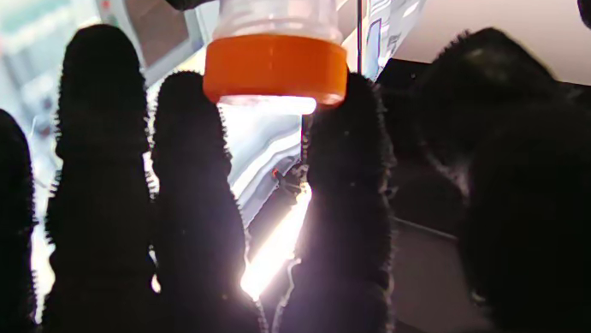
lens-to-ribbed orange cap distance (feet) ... 0.3
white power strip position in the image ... white power strip not found
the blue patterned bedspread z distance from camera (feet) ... not visible
